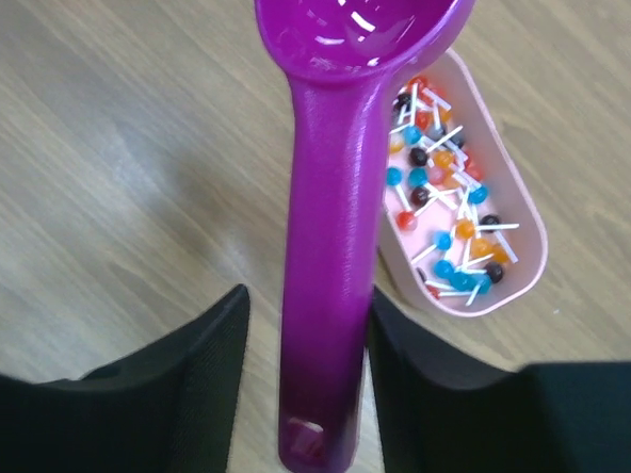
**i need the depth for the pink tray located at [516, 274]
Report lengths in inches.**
It's about 11.4 in away.

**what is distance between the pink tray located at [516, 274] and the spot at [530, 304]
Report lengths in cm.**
It's about 4.3 cm.

